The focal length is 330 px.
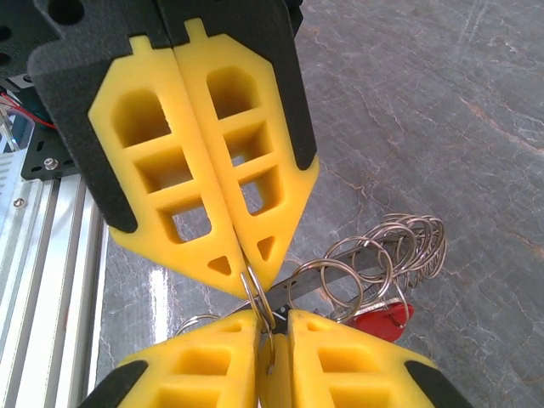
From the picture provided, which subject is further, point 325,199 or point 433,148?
point 433,148

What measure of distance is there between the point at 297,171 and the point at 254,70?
0.084 feet

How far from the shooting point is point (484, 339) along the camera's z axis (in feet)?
0.761

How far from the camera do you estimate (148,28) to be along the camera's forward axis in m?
0.066

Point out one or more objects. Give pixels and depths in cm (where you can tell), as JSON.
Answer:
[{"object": "flat metal blade", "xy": [316, 280]}, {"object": "aluminium rail", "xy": [34, 255], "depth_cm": 30.6}]

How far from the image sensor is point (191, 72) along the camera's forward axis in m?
0.070

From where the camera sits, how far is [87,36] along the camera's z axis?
6.4 centimetres

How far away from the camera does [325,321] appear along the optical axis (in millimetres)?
82

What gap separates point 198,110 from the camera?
0.072 metres

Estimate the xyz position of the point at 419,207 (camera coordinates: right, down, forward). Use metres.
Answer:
(0.128, 0.006, 0.294)

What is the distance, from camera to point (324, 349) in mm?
70

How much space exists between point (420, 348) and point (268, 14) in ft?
0.787

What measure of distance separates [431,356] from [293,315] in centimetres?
19.4

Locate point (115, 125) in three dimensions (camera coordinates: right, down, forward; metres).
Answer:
(-0.033, -0.016, 0.068)

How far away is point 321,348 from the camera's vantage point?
2.74 inches

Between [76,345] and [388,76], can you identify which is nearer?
[76,345]

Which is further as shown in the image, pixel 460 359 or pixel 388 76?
pixel 388 76
